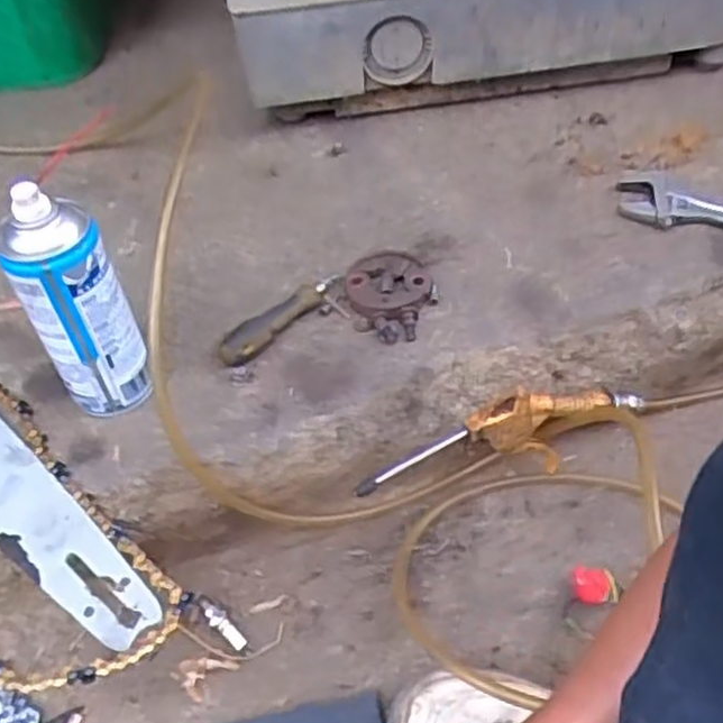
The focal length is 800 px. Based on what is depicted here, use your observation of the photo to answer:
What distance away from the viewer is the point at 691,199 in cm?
72.2

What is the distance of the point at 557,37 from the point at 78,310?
0.56 meters

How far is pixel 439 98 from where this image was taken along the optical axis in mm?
873

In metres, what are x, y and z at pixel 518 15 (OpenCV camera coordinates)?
(0.153, -0.338, 0.787)

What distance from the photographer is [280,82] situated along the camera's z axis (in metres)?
0.83

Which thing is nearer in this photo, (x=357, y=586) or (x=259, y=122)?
(x=357, y=586)

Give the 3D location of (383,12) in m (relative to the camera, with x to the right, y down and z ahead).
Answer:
(0.021, -0.327, 0.758)

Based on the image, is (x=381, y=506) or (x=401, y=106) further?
(x=401, y=106)

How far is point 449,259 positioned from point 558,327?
12.2 cm

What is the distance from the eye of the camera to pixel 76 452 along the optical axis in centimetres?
59.8

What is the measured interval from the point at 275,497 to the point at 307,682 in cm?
14.1

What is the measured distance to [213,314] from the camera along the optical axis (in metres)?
0.69

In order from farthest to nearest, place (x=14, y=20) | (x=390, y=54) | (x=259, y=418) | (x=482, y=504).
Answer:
1. (x=14, y=20)
2. (x=390, y=54)
3. (x=482, y=504)
4. (x=259, y=418)

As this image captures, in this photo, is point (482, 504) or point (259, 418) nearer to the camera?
point (259, 418)

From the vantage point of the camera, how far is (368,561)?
0.66 m

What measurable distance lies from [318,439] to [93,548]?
17.7cm

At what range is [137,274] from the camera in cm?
75.9

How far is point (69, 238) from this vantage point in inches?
20.76

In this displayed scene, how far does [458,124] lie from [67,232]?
0.47 metres

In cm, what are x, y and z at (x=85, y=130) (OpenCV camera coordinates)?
(-30.5, -25.5, 89.6)

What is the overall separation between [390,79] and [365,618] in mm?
541

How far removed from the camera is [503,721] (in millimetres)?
521

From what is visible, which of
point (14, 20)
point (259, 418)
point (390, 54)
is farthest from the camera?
point (14, 20)
